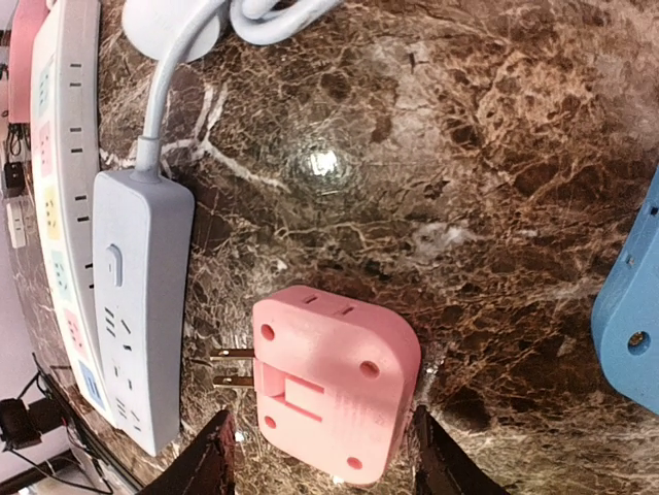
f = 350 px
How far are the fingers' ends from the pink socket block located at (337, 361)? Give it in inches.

0.8 in

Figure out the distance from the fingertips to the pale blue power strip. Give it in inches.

3.3 in

